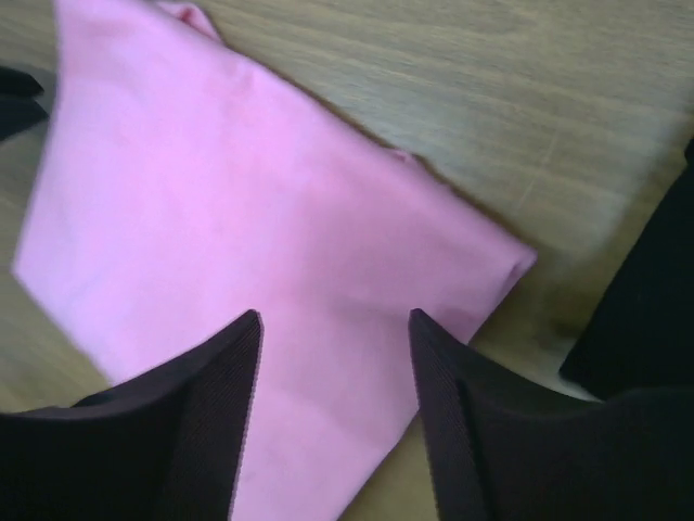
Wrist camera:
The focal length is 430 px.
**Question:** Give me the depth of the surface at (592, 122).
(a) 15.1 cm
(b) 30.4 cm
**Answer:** a

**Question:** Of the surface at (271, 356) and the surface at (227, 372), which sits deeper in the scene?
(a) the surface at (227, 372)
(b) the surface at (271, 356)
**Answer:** b

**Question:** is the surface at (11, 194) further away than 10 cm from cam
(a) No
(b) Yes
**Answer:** b

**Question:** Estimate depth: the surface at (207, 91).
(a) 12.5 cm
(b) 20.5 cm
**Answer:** b

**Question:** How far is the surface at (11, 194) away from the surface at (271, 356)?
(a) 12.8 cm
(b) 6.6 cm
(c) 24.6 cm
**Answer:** c

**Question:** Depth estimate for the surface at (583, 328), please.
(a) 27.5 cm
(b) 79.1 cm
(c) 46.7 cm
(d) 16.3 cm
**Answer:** d

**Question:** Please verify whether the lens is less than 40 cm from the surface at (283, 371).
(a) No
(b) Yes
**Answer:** b

